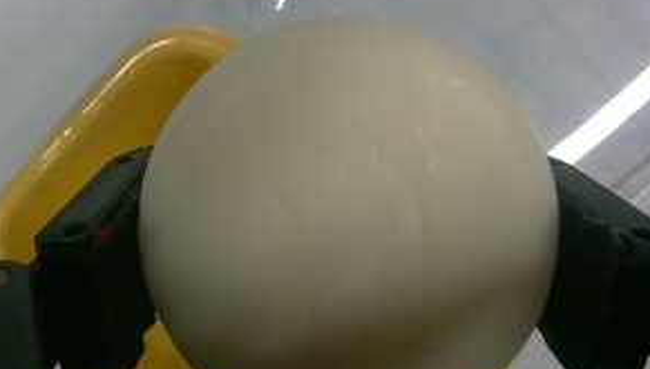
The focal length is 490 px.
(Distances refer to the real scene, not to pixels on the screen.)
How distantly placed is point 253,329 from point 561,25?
13.0 cm

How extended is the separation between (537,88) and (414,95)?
0.098 m

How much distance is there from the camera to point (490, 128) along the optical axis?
0.073m

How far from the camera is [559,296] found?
8.1 centimetres

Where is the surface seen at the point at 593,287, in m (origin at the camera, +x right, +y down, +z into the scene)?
(0.039, 0.015, 0.074)

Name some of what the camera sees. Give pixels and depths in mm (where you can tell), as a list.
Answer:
- cream-white ball (349, 231): 70 mm
- clear lid (530, 19)
- shallow yellow tray (65, 157): 125 mm

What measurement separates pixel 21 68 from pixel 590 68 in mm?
182

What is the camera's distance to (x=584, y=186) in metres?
0.083

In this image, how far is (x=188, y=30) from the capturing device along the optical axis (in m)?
0.116

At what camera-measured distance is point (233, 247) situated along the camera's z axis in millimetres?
71

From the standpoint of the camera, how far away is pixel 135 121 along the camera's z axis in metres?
0.134

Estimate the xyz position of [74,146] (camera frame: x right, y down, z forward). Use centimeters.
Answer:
(-6.7, -1.0, 12.3)

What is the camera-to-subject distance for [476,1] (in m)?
0.147

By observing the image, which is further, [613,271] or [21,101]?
[21,101]

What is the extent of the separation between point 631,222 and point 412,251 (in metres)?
0.032

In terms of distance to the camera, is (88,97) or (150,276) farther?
(88,97)

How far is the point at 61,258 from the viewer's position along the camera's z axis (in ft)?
0.215

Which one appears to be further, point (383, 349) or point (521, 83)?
point (521, 83)
